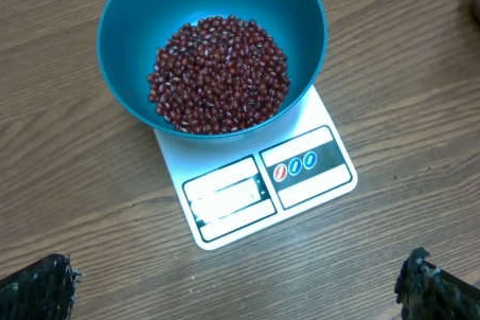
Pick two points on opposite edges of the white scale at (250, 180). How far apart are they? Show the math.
Actual size ≈ 15.1 cm
Opposite edges: (177, 193), (335, 129)
Size in pixels = √((335 − 177)² + (193 − 129)²) = 170 px
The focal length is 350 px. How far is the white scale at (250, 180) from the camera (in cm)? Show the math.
Distance = focal length × actual size / size in pixels = 350 × 15.1 / 170 = 31.1 cm
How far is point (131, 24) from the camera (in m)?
0.28
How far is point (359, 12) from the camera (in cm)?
36.9
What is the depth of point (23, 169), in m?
0.33
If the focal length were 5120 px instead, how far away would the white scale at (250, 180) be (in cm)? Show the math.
Distance = focal length × actual size / size in pixels = 5120 × 15.1 / 170 = 454.8 cm
